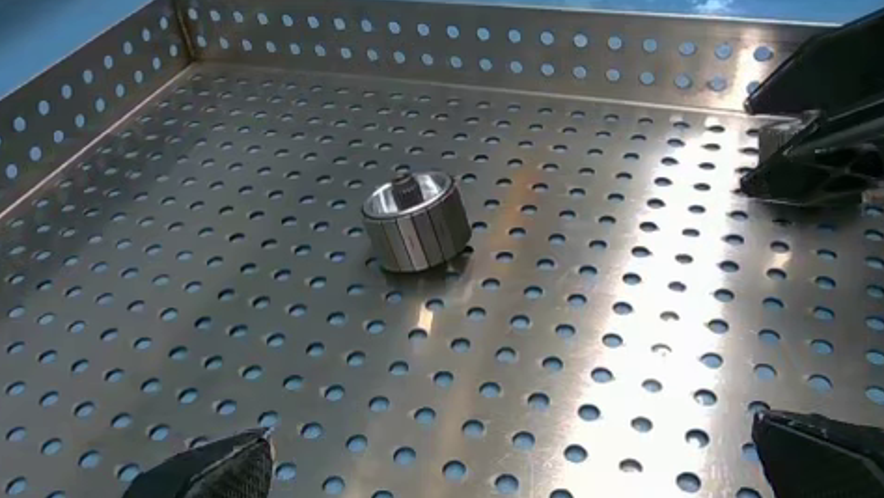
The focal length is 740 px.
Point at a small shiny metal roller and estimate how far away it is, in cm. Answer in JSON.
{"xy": [414, 219], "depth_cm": 24.0}
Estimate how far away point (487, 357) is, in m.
0.220
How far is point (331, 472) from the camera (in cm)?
19.7
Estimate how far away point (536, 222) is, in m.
0.264
